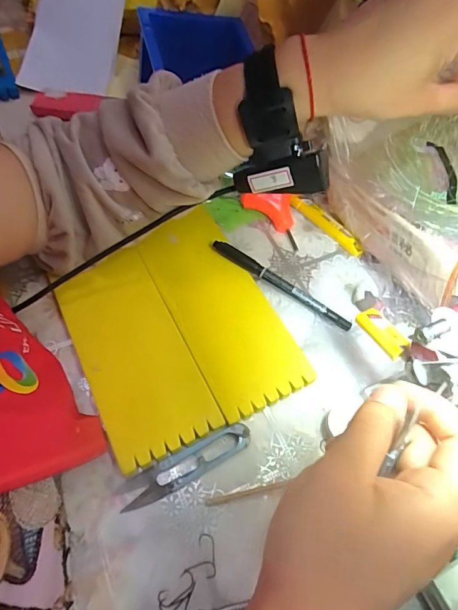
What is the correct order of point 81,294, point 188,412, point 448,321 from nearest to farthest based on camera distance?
1. point 448,321
2. point 188,412
3. point 81,294

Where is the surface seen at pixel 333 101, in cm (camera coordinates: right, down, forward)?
(6.7, -13.1, 26.9)

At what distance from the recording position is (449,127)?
0.408 m

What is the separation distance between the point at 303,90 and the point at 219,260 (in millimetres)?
166

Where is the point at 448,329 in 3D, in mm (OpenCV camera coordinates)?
(116, 13, 221)

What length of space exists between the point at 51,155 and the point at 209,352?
0.636ft

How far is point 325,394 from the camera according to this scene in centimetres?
34.3

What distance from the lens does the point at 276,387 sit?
1.063 ft

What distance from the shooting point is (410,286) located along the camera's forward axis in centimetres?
35.4

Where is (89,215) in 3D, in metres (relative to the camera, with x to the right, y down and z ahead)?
(-0.110, -0.071, 0.333)

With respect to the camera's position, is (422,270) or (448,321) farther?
(422,270)

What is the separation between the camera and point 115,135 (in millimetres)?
302

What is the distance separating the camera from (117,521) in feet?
0.936

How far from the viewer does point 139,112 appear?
29.3cm

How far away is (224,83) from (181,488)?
0.281 meters

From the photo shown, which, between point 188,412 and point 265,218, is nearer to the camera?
point 188,412

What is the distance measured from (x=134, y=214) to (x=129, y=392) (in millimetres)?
142

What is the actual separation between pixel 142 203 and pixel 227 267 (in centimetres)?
9.5

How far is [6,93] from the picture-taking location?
0.524 metres

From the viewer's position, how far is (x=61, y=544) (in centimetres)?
26.1

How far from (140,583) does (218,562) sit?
0.167 feet

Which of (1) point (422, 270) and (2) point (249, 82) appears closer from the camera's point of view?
(2) point (249, 82)

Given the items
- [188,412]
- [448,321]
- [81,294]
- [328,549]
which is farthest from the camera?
[81,294]
